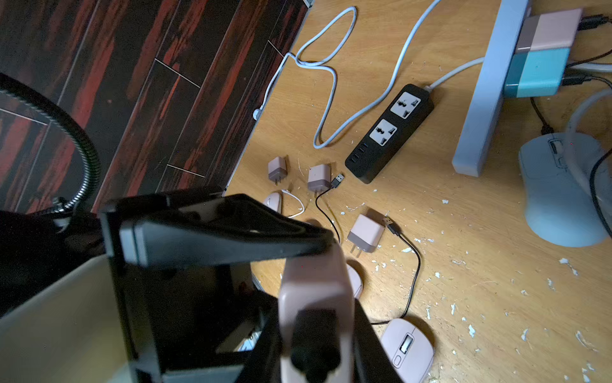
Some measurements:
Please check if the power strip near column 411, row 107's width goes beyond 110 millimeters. no
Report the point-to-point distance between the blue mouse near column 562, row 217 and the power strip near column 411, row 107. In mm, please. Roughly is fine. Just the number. 207
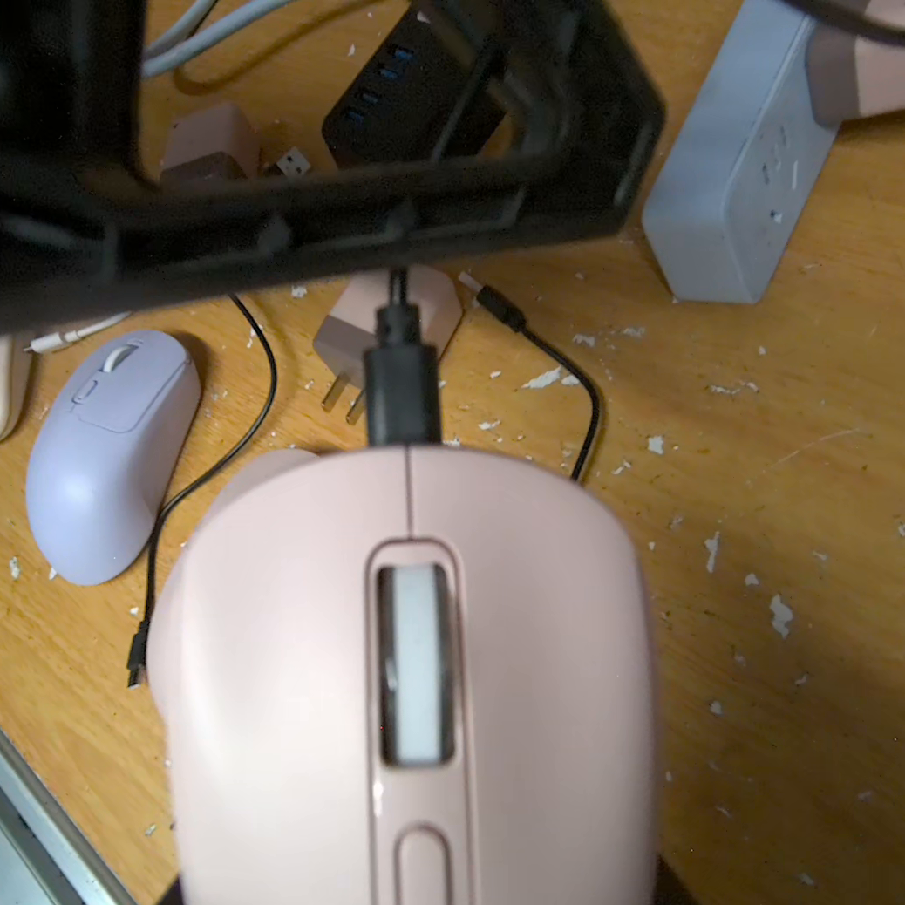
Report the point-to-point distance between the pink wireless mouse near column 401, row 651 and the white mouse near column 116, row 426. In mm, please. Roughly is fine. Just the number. 218
